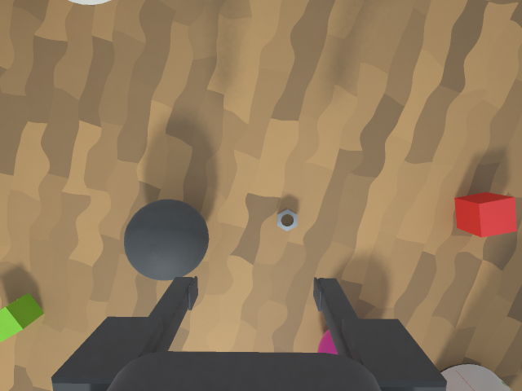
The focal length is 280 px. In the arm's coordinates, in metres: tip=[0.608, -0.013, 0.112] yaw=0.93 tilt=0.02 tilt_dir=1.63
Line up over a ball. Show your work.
Ball: pixel (165, 239)
Where the gripper would land: (257, 239)
Error right in the picture ≈ -0.058 m
Error up in the picture ≈ 0.018 m
Picture right, in the arm's axes = (cos(yaw), sin(yaw)) = (cos(0.93), sin(0.93)) = (0.598, 0.802)
Picture up, in the arm's axes = (-sin(yaw), cos(yaw)) = (-0.802, 0.598)
Move = error right · picture right + error up · picture up = -0.058 · (0.598, 0.802) + 0.018 · (-0.802, 0.598) = (-0.049, -0.036) m
Goal = tip + move = (0.608, -0.013) + (-0.049, -0.036) = (0.559, -0.049) m
Distance to move = √((-0.049)² + (-0.036)²) = 0.061 m
Lined up before the move (within 0.02 m)? 0.061 ≥ 0.02, so no
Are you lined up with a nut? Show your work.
Nut: pixel (289, 225)
Where the gripper would land: (257, 239)
Error right in the picture ≈ 0.026 m
Error up in the picture ≈ 0.014 m
Picture right, in the arm's axes = (cos(yaw), sin(yaw)) = (cos(0.93), sin(0.93)) = (0.598, 0.802)
Picture up, in the arm's axes = (-sin(yaw), cos(yaw)) = (-0.802, 0.598)
Move = error right · picture right + error up · picture up = 0.026 · (0.598, 0.802) + 0.014 · (-0.802, 0.598) = (0.004, 0.029) m
Goal = tip + move = (0.608, -0.013) + (0.004, 0.029) = (0.612, 0.016) m
Distance to move = √(0.004² + 0.029²) = 0.029 m
Lined up (within 0.02 m)? 0.029 ≥ 0.02, so no
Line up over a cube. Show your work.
Cube: pixel (486, 214)
Where the gripper would land: (257, 239)
Error right in the picture ≈ 0.170 m
Error up in the picture ≈ 0.028 m
Picture right, in the arm's axes = (cos(yaw), sin(yaw)) = (cos(0.93), sin(0.93)) = (0.598, 0.802)
Picture up, in the arm's axes = (-sin(yaw), cos(yaw)) = (-0.802, 0.598)
Move = error right · picture right + error up · picture up = 0.170 · (0.598, 0.802) + 0.028 · (-0.802, 0.598) = (0.079, 0.153) m
Goal = tip + move = (0.608, -0.013) + (0.079, 0.153) = (0.687, 0.140) m
Distance to move = √(0.079² + 0.153²) = 0.172 m
Lined up before the move (within 0.02 m)? 0.172 ≥ 0.02, so no
